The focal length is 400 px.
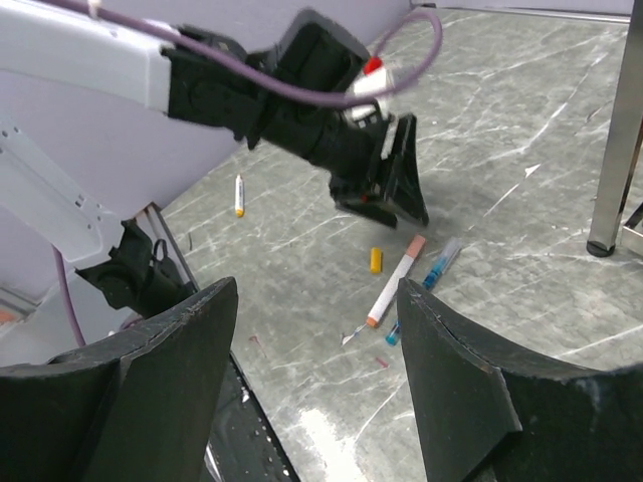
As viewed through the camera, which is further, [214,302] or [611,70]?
[611,70]

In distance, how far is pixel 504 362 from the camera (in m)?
0.07

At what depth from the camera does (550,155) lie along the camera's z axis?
1.558 ft

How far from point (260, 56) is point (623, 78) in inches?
10.77

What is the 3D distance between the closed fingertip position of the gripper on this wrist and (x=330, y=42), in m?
0.24

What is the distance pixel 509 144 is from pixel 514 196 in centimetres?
9.2

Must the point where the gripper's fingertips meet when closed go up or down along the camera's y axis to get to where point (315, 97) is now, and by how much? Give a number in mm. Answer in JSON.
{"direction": "up", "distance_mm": 138}

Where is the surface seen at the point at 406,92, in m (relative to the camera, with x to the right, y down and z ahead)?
(0.133, -0.252, 0.678)

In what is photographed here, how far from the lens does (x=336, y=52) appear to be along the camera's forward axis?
316 mm

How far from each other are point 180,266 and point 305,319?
274mm

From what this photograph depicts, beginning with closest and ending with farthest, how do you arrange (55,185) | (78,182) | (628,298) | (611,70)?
(628,298)
(55,185)
(611,70)
(78,182)

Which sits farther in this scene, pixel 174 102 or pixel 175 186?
pixel 175 186

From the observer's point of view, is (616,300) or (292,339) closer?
(616,300)

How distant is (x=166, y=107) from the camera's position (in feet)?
1.08

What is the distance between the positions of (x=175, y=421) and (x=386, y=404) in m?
0.32

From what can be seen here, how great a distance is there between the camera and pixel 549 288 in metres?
0.38

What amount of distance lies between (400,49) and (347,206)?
47.8 centimetres

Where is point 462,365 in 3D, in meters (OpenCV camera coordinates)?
(0.025, 0.024, 0.075)

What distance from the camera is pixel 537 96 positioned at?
0.54m

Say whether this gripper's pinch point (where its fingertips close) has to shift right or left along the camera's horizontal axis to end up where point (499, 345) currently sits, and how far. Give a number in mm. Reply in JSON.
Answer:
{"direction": "right", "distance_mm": 42}

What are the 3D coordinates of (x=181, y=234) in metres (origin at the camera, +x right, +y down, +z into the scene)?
(-0.261, -0.008, 0.697)

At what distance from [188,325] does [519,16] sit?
0.80 meters

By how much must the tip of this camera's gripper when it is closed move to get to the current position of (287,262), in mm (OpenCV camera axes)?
(-52, 14, 397)

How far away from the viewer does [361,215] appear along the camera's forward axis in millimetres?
466

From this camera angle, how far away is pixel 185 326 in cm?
9.7

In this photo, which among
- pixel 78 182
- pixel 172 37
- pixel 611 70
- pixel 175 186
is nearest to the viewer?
pixel 172 37

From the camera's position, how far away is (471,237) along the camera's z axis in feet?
1.48
